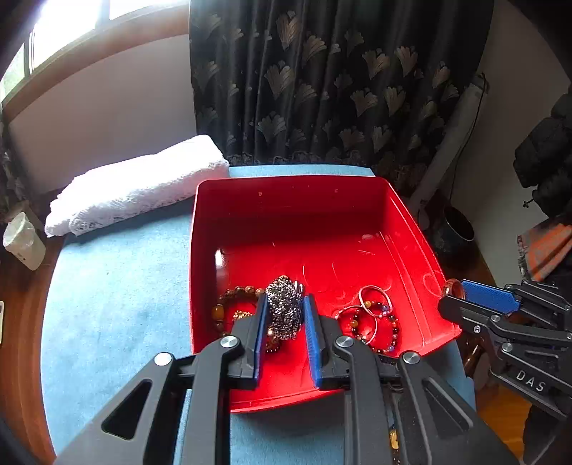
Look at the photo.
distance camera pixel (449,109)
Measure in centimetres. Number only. 67.8
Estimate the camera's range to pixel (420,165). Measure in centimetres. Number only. 98.4
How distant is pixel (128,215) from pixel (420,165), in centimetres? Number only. 127.1
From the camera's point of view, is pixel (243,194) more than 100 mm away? yes
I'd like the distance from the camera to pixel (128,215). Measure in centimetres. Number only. 25.5
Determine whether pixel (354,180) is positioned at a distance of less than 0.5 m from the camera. yes
